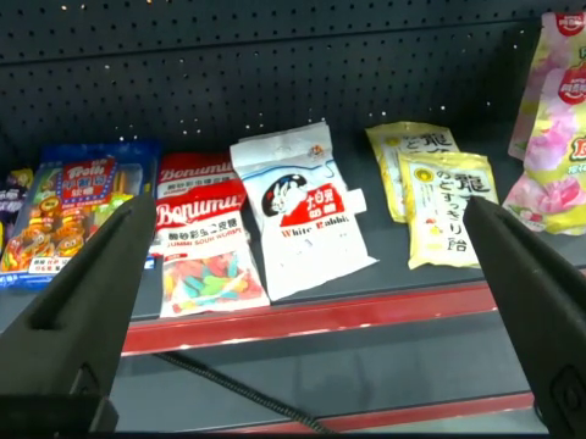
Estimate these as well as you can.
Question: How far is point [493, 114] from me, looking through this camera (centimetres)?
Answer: 65.4 cm.

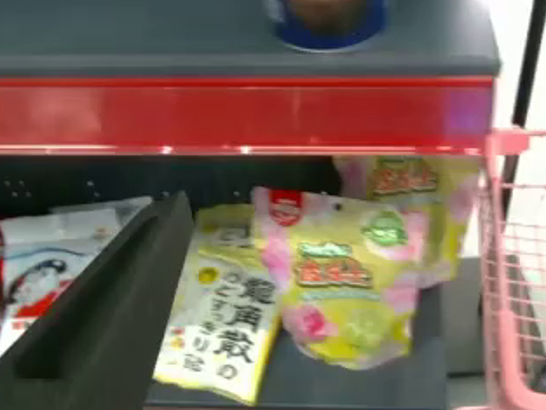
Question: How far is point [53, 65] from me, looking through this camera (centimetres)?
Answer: 32.6 cm.

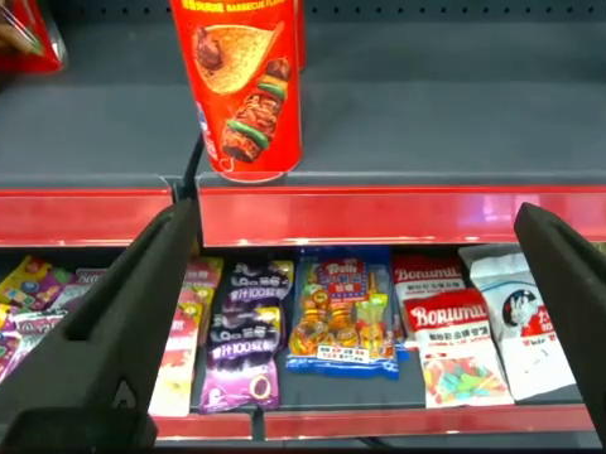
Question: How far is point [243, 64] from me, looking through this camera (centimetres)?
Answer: 22.5 cm.

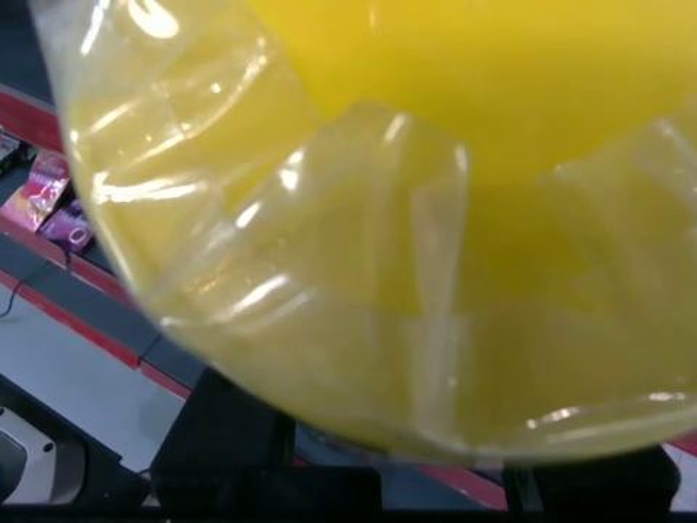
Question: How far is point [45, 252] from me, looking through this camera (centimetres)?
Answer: 88.9 cm.

